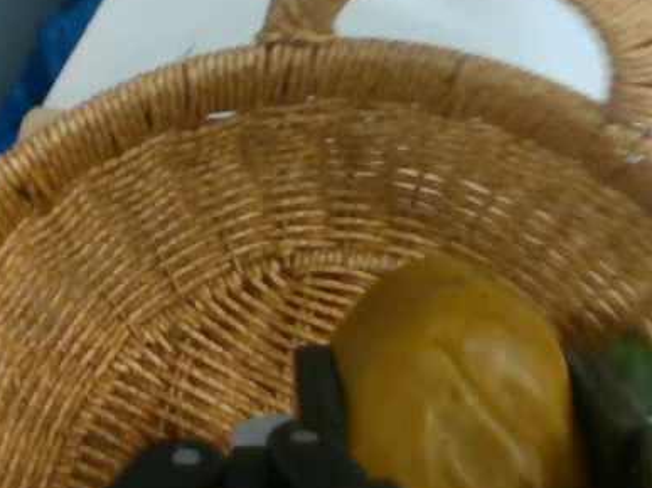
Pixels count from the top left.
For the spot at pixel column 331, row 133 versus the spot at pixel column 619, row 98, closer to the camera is the spot at pixel column 619, row 98.
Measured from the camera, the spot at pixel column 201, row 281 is 12.8 inches away.
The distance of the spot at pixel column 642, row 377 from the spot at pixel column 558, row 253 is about 1.8 inches.
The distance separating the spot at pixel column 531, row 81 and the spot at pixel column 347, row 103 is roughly 2.0 inches.
